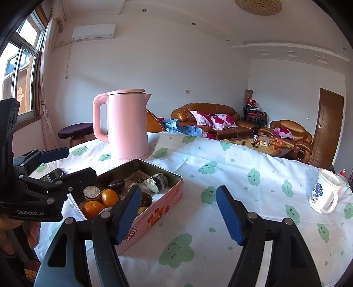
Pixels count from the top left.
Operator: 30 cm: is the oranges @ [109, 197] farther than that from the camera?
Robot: No.
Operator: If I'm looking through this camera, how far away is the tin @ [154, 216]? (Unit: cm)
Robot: About 20.6 cm.
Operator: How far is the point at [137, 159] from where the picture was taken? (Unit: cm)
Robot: About 34.1 cm.
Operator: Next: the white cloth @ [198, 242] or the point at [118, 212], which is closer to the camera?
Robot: The point at [118, 212].
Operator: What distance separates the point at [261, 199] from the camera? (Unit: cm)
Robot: About 27.0 cm.
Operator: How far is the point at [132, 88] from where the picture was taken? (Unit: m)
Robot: About 2.207 m.
